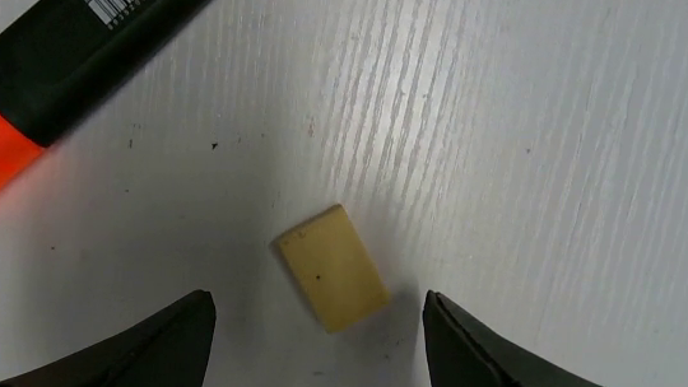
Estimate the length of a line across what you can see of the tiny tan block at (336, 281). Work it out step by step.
Physical size ≈ 3.4 cm
Edge pixels: (304, 222), (358, 321)
Size in the image = √((358 - 304)² + (321 - 222)²) = 113 px
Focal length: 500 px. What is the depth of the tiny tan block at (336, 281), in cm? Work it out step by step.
Distance from the camera = focal length × physical size / size in the image = 500 × 3.4 / 113 = 15.0 cm
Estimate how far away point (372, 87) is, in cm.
14.7
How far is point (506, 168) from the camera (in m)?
0.155
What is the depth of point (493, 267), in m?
0.161
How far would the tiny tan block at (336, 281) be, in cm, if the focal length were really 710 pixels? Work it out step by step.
Distance from the camera = focal length × physical size / size in the image = 710 × 3.4 / 113 = 21.4 cm
